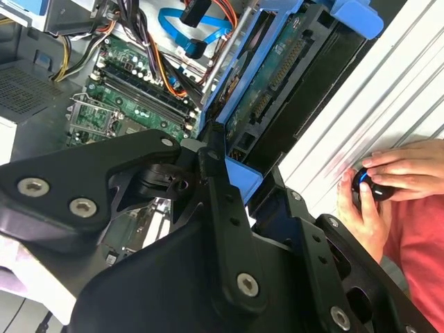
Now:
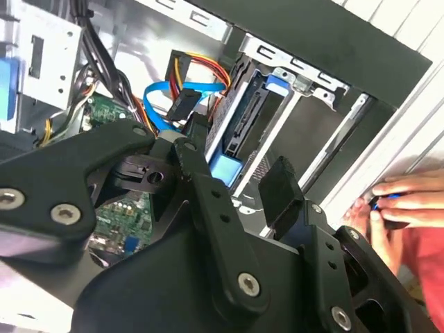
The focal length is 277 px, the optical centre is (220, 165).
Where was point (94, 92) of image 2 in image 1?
[111, 34]
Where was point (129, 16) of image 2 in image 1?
out of view
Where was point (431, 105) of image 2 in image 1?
[419, 82]
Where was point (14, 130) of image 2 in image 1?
[43, 27]
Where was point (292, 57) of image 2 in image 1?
out of view
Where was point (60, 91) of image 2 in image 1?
out of view
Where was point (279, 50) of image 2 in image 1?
out of view
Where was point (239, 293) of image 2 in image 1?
on the gripper
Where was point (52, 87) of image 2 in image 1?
out of view
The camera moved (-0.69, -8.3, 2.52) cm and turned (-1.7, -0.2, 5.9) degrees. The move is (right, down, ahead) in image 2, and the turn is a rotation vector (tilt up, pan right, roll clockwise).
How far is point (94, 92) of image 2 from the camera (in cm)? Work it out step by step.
Same point in image 1: (111, 34)
Lens distortion: small
Corrected for the turn = (111, 34) rotated by (1.7, 0.2, -5.9) degrees = (97, 36)
Parallax in y = 36 - 92 = -56 px
Pixels from centre = 36 - 165 = -129 px
Depth = (focal length · move down - pixels from centre · move ahead) / parallax = (277 · (-8.3) - (-129) · 2.52) / (-56) = (-2299.1 - (-325.08)) / (-56) = -1974.02 / (-56) = 35.3 cm
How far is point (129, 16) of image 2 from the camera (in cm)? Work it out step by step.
Same point in image 1: out of view, so can't triangulate
Depth by eye ≈ 31.3 cm
